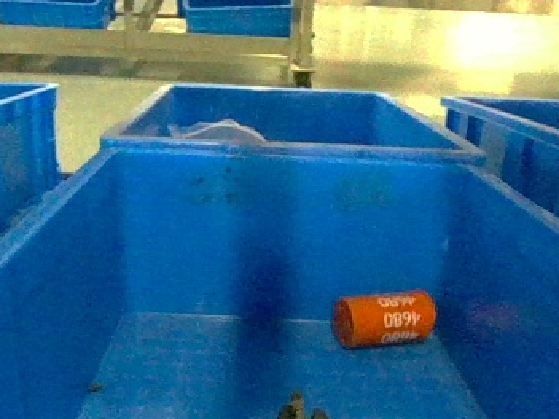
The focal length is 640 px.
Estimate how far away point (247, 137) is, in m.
0.783
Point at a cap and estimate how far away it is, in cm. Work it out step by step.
Pixel: (384, 316)
Endpoints: (333, 324), (436, 315)
Span in the image = √((436 - 333)² + (324 - 315)²) = 103 px
Actual span ≈ 8.9 cm
Distance from the camera = focal length · actual span / span in the image = 640 · 8.9 / 103 = 55.3 cm
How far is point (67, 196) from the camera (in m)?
0.414
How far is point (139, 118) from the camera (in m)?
0.700
